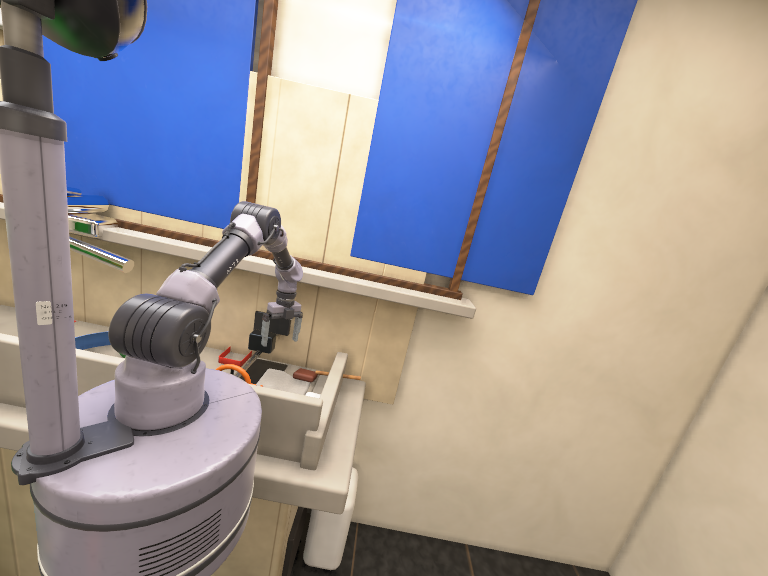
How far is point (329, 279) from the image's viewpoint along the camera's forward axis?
121.5 centimetres

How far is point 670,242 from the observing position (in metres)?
1.246

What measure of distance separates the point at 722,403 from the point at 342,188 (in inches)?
72.87

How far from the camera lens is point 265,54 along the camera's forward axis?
108.6 centimetres

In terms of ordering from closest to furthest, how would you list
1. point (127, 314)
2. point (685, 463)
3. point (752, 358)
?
point (127, 314) < point (752, 358) < point (685, 463)

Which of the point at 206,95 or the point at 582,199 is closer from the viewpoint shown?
the point at 206,95

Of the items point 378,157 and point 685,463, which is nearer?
point 378,157

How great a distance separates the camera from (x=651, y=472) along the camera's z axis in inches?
60.26

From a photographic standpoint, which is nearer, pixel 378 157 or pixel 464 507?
pixel 378 157

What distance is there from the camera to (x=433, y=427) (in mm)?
1507

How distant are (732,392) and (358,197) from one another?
176.4 cm

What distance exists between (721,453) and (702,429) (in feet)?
0.355

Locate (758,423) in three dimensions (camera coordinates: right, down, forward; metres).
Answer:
(1.457, 0.527, 1.213)

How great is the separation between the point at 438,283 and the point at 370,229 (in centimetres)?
36.6

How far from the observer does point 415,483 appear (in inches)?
62.89

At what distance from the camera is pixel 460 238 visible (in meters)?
1.233

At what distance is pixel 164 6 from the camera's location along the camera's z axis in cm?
106.6

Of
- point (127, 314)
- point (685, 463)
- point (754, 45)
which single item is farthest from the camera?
point (685, 463)

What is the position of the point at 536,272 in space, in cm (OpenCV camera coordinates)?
(61.5, -6.3, 125.8)

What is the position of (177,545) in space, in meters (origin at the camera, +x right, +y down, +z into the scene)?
(-0.330, 0.411, 0.498)

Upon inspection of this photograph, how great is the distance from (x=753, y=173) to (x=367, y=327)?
5.208 ft

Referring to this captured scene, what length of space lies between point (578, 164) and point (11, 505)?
2300 mm

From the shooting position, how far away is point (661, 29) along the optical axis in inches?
41.94
